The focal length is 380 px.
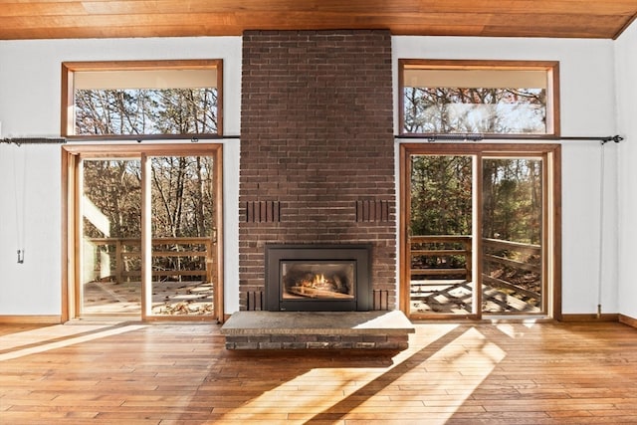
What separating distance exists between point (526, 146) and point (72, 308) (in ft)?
17.8

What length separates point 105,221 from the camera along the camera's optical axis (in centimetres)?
441

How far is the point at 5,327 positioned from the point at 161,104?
2959 mm

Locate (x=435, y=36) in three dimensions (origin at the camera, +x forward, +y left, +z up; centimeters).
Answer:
(429, -130, 196)

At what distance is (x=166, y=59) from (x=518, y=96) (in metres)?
4.02

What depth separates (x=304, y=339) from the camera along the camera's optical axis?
11.4 ft

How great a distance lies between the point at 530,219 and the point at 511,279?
73 centimetres

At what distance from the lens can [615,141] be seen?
14.0 ft

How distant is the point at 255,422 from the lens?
227cm

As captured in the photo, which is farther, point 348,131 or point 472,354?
point 348,131

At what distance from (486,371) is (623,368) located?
3.67ft

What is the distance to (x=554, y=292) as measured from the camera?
430 cm

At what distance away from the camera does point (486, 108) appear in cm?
440

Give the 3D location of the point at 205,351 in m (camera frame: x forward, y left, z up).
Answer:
(3.43, 1.01, -1.24)

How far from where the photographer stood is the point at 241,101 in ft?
13.7

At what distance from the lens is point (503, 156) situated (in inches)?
174

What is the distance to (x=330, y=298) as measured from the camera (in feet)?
13.2

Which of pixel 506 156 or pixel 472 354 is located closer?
pixel 472 354

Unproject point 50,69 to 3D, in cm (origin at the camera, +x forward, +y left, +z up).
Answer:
(432, 301, 161)

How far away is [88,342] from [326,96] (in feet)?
11.2
